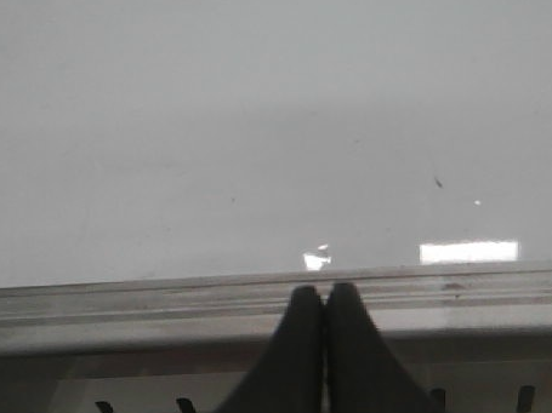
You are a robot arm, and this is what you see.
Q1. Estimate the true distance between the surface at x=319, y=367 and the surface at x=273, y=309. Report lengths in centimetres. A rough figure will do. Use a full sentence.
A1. The distance of the surface at x=319, y=367 from the surface at x=273, y=309 is about 9 centimeters.

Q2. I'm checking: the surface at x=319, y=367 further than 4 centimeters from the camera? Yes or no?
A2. yes

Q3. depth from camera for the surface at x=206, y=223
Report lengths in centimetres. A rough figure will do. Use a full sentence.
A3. The distance from the camera to the surface at x=206, y=223 is 19 centimeters.

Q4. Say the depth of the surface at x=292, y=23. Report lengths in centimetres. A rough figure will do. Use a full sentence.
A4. The z-distance from the camera to the surface at x=292, y=23 is 19 centimeters.

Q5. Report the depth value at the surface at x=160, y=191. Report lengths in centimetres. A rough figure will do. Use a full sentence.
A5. The surface at x=160, y=191 has a depth from the camera of 19 centimeters.

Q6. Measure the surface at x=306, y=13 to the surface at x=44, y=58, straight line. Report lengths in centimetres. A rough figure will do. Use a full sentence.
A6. The direct distance between the surface at x=306, y=13 and the surface at x=44, y=58 works out to 9 centimeters.

